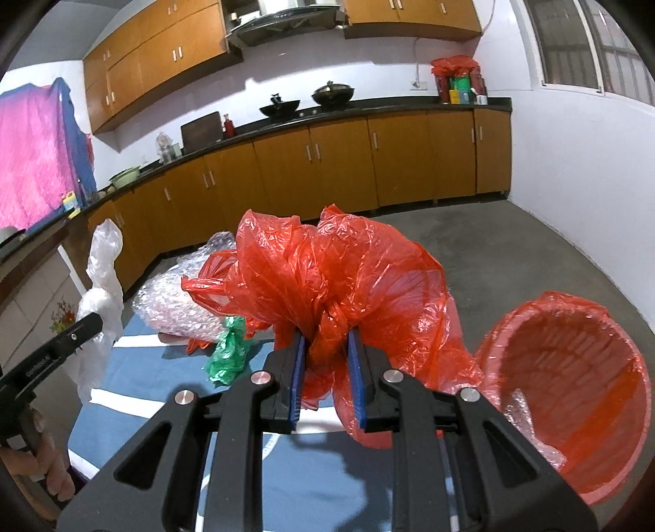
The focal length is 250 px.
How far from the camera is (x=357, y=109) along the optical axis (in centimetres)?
137.8

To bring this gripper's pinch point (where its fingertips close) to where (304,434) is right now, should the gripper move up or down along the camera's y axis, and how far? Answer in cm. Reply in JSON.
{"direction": "down", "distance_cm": 11.7}

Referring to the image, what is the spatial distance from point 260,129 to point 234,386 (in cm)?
170.3

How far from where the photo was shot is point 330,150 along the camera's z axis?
4.952 feet

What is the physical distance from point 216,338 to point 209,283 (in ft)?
0.655

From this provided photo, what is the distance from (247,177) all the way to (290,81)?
0.955 meters

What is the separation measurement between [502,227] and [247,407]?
175.9 centimetres

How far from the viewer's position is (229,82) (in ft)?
5.358

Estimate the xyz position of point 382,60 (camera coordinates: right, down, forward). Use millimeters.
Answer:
(462, -1718, 1561)

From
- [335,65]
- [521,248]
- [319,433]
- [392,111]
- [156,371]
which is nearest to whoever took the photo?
[319,433]

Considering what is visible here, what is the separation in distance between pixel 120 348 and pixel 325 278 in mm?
455

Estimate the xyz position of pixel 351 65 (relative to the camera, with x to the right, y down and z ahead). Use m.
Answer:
(0.198, -1.658, 1.597)

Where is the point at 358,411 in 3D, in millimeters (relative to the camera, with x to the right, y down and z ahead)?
(9, 43, 66)

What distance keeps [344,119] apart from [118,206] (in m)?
1.767

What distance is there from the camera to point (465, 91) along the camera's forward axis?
1429mm

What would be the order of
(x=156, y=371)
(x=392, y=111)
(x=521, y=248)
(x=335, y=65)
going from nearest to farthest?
(x=156, y=371) → (x=521, y=248) → (x=392, y=111) → (x=335, y=65)

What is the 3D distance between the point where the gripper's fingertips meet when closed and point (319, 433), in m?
0.131

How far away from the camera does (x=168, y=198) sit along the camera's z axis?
1.623 metres

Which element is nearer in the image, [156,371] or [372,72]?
[156,371]

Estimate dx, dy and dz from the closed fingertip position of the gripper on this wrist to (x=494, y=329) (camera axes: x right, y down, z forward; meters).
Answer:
(0.201, 0.041, 0.120)

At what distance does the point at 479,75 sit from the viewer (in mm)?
1355

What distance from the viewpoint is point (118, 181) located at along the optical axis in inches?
65.71

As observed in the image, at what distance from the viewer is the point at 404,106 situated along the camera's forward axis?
1.343m

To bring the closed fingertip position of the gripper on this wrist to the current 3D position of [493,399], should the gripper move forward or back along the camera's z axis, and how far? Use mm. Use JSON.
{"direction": "forward", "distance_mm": 38}

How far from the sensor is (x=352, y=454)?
0.169m

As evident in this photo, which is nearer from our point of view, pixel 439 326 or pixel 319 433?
pixel 439 326

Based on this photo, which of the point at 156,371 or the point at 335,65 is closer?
the point at 156,371
